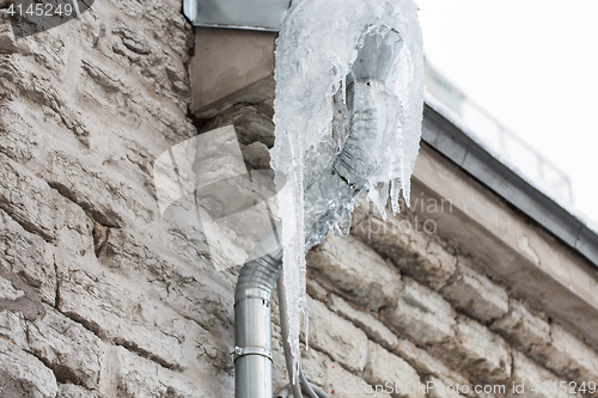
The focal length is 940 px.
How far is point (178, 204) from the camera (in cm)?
315.5
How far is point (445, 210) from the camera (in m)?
3.850
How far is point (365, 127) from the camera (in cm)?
291.9
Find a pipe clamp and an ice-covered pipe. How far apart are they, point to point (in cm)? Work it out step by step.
Pipe clamp: at (250, 351), depth ≈ 286.3 cm
Ice-covered pipe: at (360, 136), depth ≈ 291.1 cm
Gap across the image ≈ 73.8 cm
Depth gap = 291.1 − 286.3 = 4.8 cm
Total distance = √(gap across the image² + depth gap²) = √(73.8² + 4.8²) = 74.0 cm
